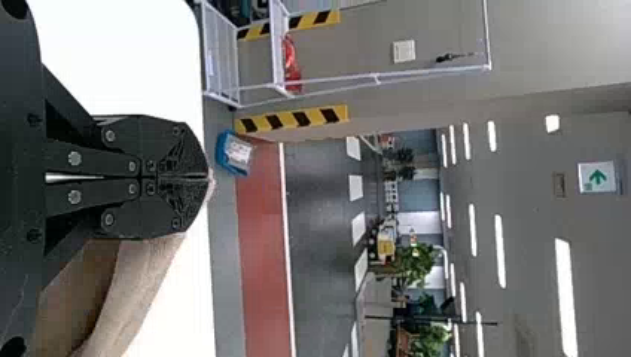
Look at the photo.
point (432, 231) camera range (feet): 45.7
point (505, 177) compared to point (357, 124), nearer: point (357, 124)
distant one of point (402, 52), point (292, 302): point (292, 302)
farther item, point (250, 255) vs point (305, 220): point (305, 220)
